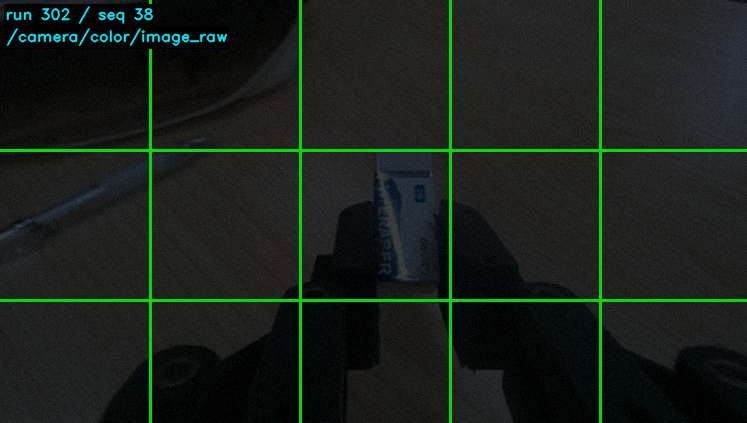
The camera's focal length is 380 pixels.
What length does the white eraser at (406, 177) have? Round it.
0.03 m.
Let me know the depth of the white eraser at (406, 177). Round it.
0.09 m.
